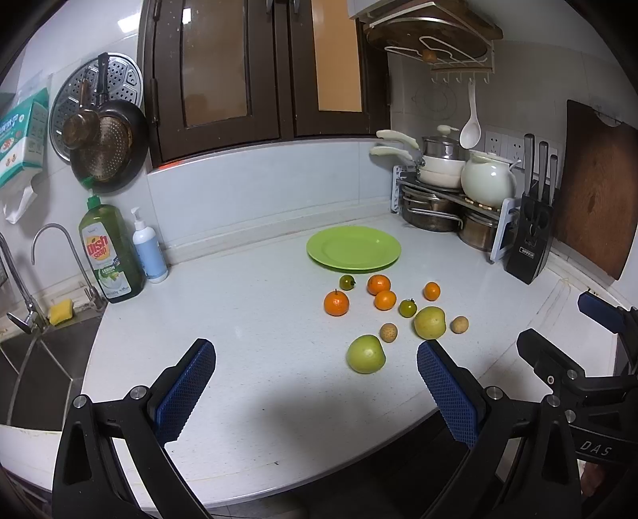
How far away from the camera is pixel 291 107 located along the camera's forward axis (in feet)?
1.940

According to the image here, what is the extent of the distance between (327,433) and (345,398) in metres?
0.052

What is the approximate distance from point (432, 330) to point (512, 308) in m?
0.233

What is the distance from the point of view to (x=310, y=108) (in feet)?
2.011

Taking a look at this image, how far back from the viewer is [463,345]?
1.046ft

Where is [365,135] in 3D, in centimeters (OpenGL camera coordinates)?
(16.6, 45.3, -72.6)

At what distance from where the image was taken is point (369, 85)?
63.3 centimetres

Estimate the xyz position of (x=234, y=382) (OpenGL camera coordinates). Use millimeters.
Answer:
(-111, -150, -294)

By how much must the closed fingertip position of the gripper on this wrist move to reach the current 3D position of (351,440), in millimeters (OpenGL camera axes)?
(38, -152, -92)

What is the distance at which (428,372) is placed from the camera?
94 mm

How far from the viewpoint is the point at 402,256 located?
56.1cm

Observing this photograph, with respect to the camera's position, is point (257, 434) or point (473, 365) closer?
point (257, 434)

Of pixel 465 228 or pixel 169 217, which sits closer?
pixel 169 217

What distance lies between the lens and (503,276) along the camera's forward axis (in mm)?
466

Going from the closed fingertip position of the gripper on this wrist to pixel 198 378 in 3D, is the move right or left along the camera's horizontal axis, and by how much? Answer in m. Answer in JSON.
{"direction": "left", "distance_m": 0.049}

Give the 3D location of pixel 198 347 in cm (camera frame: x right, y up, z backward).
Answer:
(-5.1, -3.3, -9.4)

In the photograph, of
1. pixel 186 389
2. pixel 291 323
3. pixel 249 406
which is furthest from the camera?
pixel 291 323

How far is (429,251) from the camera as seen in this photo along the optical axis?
579mm

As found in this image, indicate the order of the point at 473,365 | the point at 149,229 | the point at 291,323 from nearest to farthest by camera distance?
the point at 473,365 < the point at 291,323 < the point at 149,229

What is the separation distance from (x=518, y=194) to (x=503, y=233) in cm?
19.2

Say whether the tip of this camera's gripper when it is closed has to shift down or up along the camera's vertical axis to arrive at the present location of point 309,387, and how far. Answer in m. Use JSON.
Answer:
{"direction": "down", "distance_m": 0.114}

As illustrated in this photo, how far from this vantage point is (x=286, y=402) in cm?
26.9

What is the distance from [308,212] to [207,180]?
0.984 feet

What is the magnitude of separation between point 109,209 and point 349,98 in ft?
2.479

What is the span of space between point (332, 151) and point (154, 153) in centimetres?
49.9

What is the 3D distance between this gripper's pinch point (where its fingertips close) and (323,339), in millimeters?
238

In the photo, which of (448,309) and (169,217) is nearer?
(448,309)
